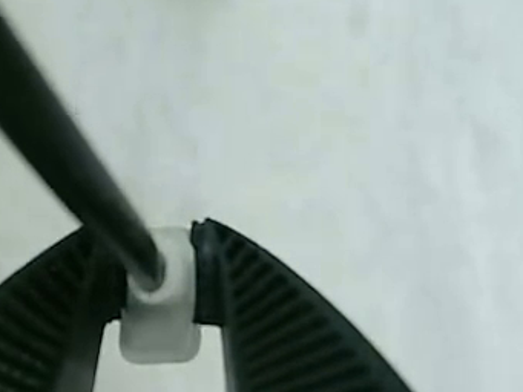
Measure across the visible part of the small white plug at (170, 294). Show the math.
Real size ≈ 1.2 cm
Opposite edges: (126, 294), (195, 294)
Size in the image = 195 - 126 = 69 px
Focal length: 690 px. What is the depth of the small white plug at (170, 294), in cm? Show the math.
Distance = focal length × real size / size in the image = 690 × 1.2 / 69 = 12.0 cm
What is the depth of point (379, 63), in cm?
23.6
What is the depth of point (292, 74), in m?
0.24
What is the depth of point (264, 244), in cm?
25.1
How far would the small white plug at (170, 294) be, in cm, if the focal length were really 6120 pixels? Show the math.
Distance = focal length × real size / size in the image = 6120 × 1.2 / 69 = 106.4 cm
